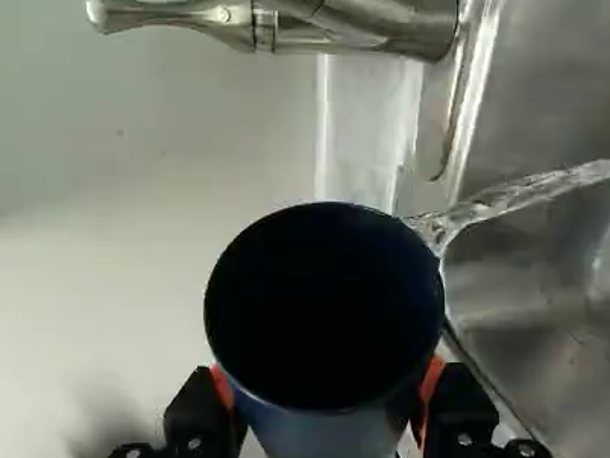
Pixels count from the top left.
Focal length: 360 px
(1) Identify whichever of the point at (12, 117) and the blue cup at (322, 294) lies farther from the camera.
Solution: My answer is the point at (12, 117).
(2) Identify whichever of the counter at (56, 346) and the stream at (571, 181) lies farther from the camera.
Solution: My answer is the counter.
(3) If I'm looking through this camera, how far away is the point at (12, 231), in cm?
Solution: It's roughly 41 centimetres from the lens.
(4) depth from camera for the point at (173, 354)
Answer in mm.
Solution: About 536 millimetres from the camera.
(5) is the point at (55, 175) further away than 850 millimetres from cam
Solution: no
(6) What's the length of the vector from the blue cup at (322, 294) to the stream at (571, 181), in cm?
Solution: My estimate is 33 centimetres.
